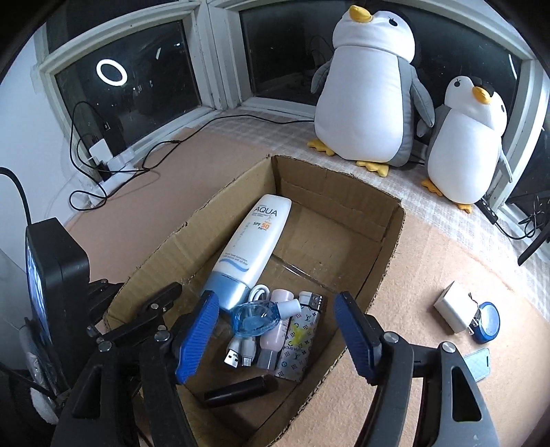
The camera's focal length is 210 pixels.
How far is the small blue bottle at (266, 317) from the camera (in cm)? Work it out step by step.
Physical size ≈ 2.5 cm
Edge pixels: (262, 299), (269, 330)
Size in the image = √((269 − 262)² + (330 − 299)²) = 32 px
Distance from the camera = focal length × physical size ÷ size in the image = 210 × 2.5 ÷ 32 = 16.4 cm
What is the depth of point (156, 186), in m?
0.34
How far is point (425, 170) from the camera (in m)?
0.31
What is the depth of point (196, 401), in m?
0.14
